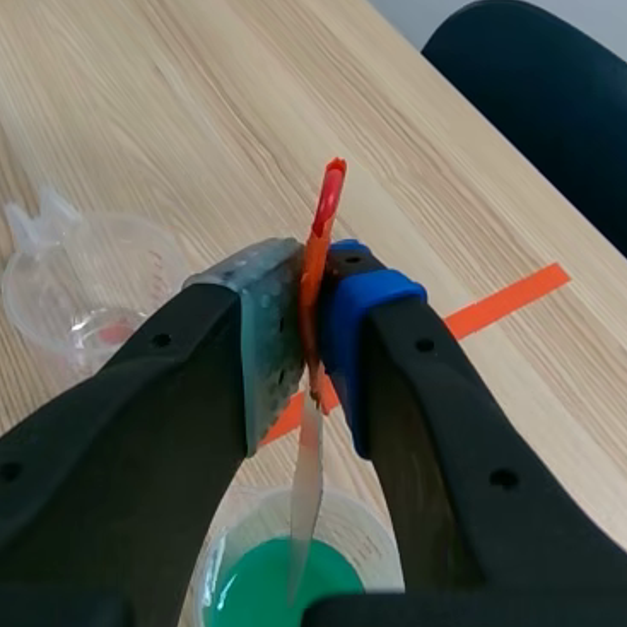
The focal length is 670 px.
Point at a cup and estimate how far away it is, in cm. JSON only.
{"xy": [86, 277], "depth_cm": 43.3}
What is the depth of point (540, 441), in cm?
44.1
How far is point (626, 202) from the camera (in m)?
0.593
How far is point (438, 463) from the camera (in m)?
0.069
